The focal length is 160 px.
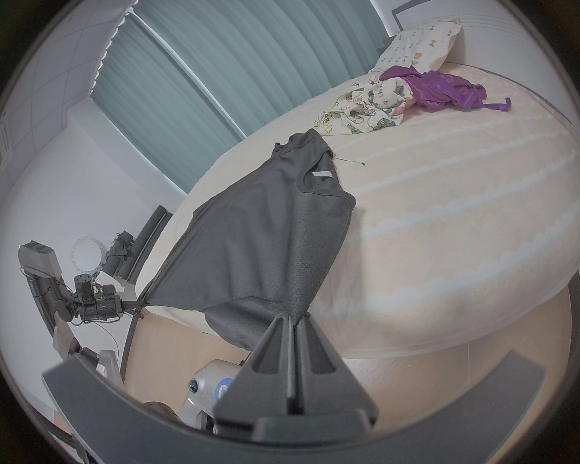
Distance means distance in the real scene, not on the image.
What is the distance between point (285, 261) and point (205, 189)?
2.784 ft

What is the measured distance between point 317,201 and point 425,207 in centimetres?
13.3

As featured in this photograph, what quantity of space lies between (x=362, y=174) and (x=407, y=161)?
75 millimetres

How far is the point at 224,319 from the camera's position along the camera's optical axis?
184mm

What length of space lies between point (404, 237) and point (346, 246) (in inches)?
2.50

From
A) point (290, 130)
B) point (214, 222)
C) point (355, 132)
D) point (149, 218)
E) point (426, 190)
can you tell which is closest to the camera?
point (426, 190)

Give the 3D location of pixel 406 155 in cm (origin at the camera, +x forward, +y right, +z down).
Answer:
(19.9, 18.7, -12.3)

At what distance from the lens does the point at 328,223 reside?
0.175 meters

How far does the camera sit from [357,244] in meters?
0.167

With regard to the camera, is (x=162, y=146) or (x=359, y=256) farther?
(x=162, y=146)

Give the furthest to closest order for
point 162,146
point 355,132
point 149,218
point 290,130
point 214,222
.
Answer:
point 149,218 > point 162,146 > point 290,130 > point 214,222 > point 355,132

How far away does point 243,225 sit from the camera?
0.983 feet

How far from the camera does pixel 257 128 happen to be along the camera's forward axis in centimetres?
153.2

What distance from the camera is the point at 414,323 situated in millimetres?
98

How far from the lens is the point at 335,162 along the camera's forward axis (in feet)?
0.939

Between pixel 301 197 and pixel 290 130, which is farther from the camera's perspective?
pixel 290 130

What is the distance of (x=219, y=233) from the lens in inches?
13.50

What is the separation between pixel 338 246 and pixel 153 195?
2.849 metres

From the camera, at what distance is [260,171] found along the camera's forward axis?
1.438 feet

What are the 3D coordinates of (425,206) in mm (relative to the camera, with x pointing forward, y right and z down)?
(143, 155, -29)

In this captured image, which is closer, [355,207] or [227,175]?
[355,207]

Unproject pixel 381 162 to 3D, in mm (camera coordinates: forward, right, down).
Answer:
(220, 149, -113)

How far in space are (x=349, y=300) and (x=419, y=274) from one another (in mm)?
70
